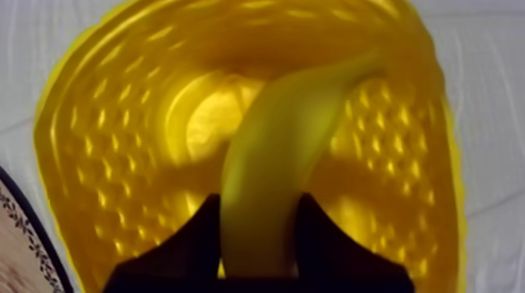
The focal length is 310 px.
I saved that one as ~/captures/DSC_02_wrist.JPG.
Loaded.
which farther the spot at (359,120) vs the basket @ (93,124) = The spot at (359,120)
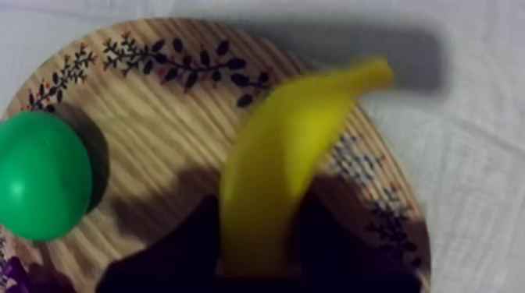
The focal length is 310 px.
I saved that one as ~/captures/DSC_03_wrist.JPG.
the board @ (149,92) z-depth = 14 centimeters
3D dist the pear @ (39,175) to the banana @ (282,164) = 10 centimeters
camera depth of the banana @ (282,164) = 12 centimeters
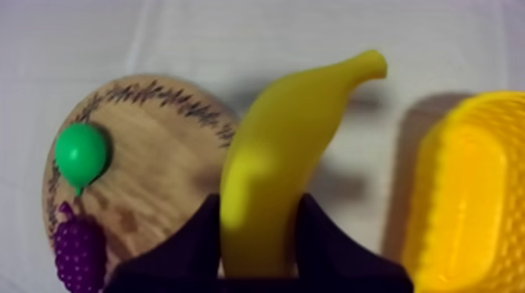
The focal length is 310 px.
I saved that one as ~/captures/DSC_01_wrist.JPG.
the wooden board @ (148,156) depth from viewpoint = 31 centimeters
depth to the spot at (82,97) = 33 centimeters
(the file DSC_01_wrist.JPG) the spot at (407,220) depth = 29 centimeters
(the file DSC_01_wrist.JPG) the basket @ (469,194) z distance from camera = 28 centimeters
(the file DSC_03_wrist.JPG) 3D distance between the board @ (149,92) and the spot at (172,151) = 3 centimeters
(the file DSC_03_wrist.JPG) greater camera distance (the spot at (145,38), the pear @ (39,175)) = The spot at (145,38)
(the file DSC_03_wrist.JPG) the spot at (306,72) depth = 13 centimeters
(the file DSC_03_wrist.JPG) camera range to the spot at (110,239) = 15 centimeters
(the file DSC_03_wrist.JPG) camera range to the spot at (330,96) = 12 centimeters
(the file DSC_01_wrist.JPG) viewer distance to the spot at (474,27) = 29 centimeters
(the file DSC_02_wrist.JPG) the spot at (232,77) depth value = 21 centimeters
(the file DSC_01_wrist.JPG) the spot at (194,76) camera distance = 31 centimeters
